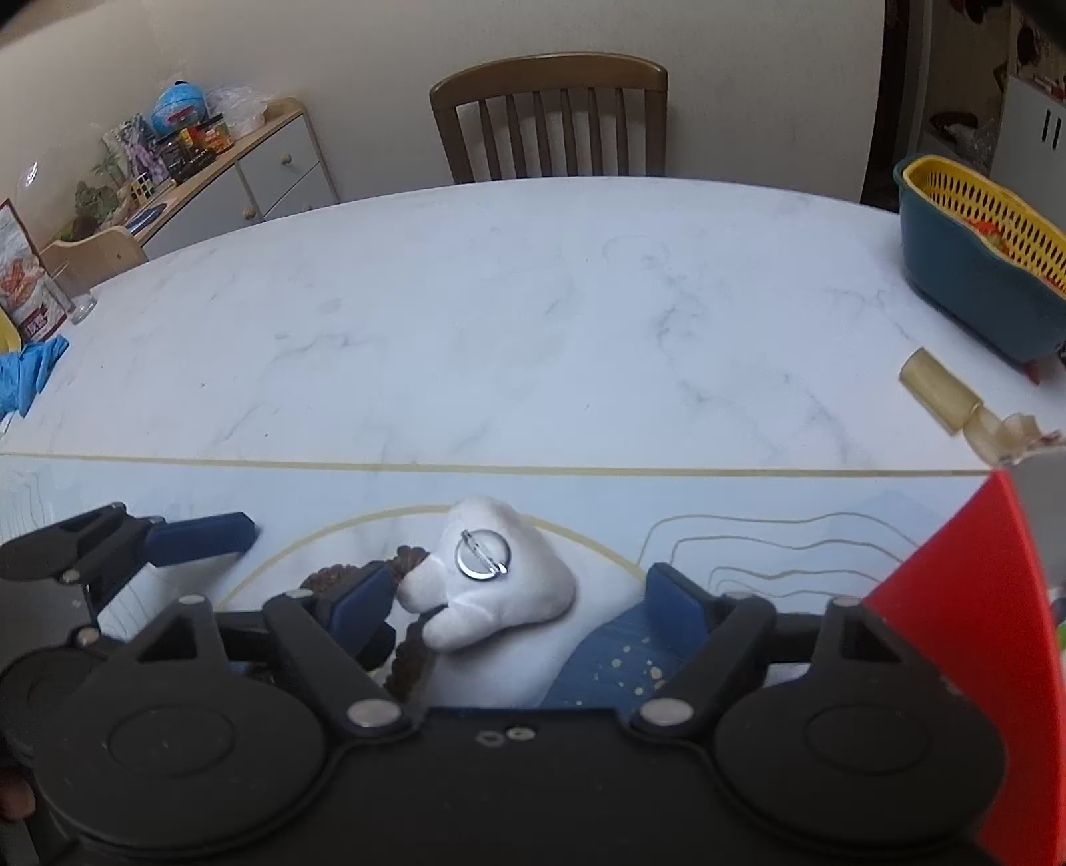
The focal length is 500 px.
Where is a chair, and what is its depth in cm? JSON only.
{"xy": [569, 133], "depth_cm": 86.0}
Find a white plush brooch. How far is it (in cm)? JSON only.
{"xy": [502, 587], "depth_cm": 16.0}
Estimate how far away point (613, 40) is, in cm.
72.0
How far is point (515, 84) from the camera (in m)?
0.762
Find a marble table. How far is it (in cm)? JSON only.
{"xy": [500, 320], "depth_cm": 28.0}
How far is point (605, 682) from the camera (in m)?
0.160
